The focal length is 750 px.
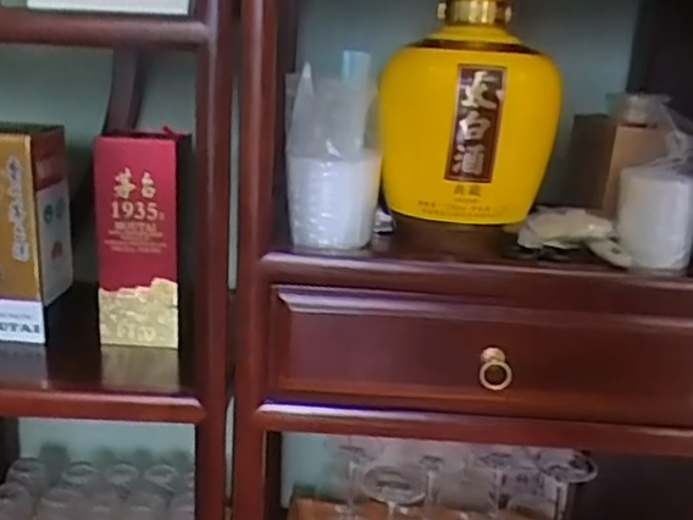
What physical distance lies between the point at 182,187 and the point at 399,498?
0.41 metres

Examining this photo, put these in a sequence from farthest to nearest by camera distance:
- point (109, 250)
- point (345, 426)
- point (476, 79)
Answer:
point (109, 250)
point (345, 426)
point (476, 79)

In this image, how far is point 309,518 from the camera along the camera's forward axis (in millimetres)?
1092

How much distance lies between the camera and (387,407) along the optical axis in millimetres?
735

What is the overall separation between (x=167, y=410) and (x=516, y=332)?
1.136ft

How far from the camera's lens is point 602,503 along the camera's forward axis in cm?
103.7

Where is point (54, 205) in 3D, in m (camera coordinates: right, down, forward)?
(-0.332, -0.062, 0.842)

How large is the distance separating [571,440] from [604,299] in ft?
0.49

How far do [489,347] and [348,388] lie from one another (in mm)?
141

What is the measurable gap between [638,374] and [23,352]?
0.66 meters

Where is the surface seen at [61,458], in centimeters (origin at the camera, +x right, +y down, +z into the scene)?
(-43.5, 30.3, 113.1)

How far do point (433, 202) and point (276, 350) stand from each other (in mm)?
207

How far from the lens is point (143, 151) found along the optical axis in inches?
30.72

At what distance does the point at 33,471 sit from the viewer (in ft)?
3.38

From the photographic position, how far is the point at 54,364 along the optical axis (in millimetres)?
849

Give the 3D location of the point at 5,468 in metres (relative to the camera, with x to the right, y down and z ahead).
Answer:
(-0.481, 0.293, 1.044)

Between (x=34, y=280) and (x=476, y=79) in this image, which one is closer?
(x=476, y=79)

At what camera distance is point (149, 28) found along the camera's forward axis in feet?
2.07

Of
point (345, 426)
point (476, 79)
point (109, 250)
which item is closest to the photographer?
point (476, 79)

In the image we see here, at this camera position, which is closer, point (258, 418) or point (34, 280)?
point (258, 418)

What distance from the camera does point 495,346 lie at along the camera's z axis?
706 millimetres

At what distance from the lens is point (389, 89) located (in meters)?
0.70
